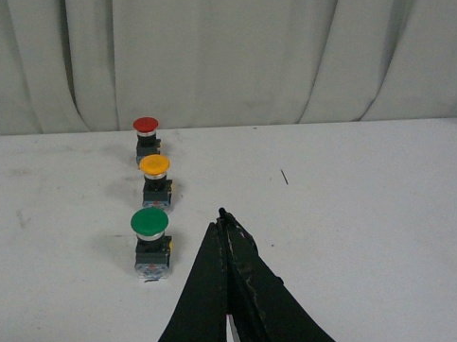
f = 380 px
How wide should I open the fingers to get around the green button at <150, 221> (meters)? 0.037 m
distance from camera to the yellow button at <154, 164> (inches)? 18.4 in
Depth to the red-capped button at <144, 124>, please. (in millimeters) 563 mm
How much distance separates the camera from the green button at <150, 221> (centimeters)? 37.8 cm
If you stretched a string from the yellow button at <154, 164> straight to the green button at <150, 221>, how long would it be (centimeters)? 10.5 cm
